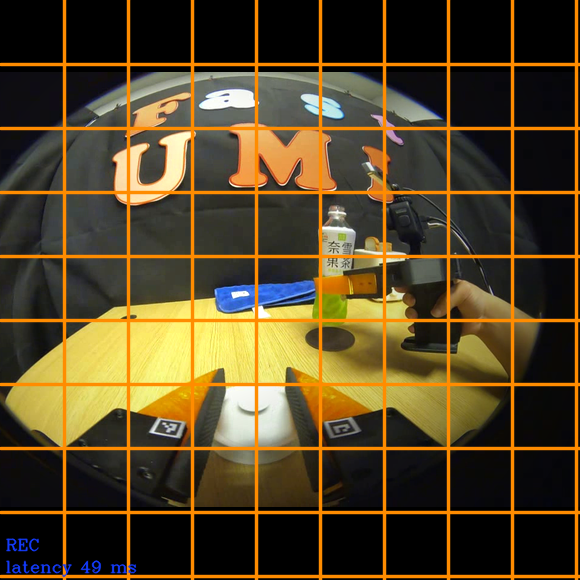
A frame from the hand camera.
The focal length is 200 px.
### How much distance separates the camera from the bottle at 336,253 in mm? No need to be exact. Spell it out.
two hundred ninety-five millimetres

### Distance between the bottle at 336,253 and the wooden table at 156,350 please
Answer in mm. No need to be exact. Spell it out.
three hundred eighty millimetres

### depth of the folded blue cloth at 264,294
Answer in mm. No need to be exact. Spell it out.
five hundred eighty-four millimetres

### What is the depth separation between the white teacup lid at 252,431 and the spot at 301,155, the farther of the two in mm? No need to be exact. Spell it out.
four hundred nine millimetres

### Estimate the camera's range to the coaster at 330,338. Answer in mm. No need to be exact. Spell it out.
three hundred sixty millimetres

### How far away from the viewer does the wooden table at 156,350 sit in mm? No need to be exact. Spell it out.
two hundred eighty-eight millimetres

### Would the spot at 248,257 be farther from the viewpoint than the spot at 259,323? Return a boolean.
true

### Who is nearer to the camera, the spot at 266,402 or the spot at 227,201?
the spot at 266,402

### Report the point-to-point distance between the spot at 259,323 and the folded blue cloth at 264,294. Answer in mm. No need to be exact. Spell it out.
one hundred fifty-five millimetres

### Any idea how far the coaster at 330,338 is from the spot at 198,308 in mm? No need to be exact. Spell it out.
four hundred two millimetres

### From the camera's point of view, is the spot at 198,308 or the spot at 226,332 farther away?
the spot at 198,308

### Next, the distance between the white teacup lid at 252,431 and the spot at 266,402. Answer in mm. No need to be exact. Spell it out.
twenty-six millimetres

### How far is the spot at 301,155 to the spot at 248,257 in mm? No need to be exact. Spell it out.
four hundred forty-five millimetres

